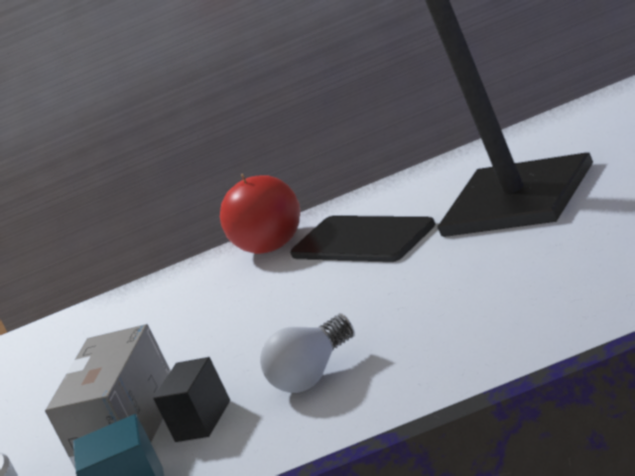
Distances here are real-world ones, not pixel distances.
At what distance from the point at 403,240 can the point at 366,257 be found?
0.128 feet

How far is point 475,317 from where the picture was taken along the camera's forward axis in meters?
2.04

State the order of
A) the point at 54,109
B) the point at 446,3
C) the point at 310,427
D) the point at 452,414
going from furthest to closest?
the point at 54,109 → the point at 446,3 → the point at 310,427 → the point at 452,414

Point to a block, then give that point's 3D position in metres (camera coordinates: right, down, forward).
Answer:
(191,400), at (-0.110, 0.142, 2.022)

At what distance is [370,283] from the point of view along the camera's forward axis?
2182 mm

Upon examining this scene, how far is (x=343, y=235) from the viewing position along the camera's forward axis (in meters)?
2.28

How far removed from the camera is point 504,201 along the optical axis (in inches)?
86.08

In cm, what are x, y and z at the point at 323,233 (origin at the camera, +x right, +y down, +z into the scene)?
(0.6, -0.4, 230.1)

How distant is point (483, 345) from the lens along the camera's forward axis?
78.31 inches

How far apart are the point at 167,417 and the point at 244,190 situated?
338 millimetres

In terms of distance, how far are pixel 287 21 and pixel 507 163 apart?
1.746 ft

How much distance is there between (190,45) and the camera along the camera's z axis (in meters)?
2.64

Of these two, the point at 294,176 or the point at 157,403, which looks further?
the point at 294,176

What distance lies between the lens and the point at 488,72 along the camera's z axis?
2685 mm

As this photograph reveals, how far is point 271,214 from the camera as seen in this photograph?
2290 mm

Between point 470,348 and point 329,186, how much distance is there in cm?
75.7

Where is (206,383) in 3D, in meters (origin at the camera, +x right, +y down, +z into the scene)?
(-0.098, 0.129, 2.050)

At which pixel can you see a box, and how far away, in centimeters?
[109,386], 203.3 centimeters

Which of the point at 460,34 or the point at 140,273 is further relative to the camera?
the point at 140,273
